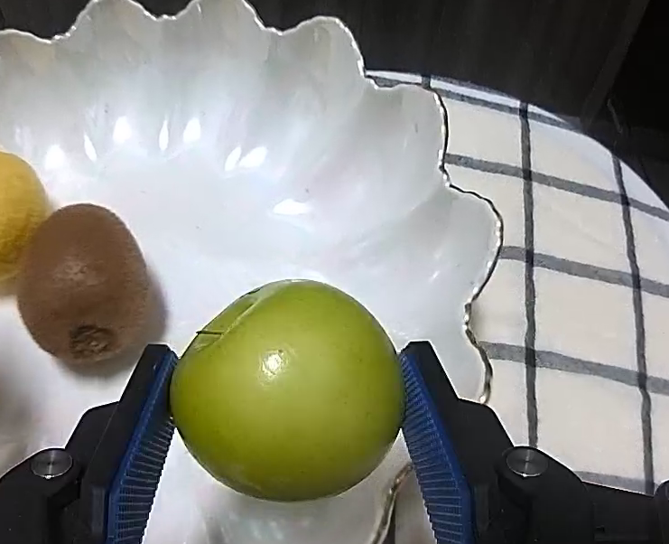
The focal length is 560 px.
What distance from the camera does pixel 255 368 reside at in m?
0.100

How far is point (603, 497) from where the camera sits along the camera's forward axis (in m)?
0.075

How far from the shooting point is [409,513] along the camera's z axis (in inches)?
8.30

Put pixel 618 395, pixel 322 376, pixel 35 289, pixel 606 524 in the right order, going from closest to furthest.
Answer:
pixel 606 524 → pixel 322 376 → pixel 35 289 → pixel 618 395

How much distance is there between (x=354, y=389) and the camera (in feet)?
0.332

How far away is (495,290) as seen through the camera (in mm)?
262

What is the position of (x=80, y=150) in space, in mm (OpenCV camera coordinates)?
(-136, -64, 273)

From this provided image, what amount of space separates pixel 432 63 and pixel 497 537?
84.3cm

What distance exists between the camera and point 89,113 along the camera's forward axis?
0.271 metres

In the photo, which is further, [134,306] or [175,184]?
[175,184]

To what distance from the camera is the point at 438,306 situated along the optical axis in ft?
0.663

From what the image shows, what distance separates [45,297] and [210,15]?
16.5 centimetres

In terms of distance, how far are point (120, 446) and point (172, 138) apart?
228mm

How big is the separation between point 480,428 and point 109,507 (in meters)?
0.060

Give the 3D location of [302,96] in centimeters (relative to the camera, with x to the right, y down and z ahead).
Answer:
(-1.5, -8.6, 26.3)

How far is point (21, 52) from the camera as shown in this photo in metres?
0.243

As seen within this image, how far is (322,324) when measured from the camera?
0.104 m

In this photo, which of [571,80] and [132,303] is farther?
[571,80]

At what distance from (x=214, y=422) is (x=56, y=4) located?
2.866ft

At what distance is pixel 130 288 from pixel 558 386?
0.621 feet

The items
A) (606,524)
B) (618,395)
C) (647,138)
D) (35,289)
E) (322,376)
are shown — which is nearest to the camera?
(606,524)

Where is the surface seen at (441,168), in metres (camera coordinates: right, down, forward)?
(0.043, -0.041, 0.219)

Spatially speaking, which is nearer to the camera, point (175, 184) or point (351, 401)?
point (351, 401)
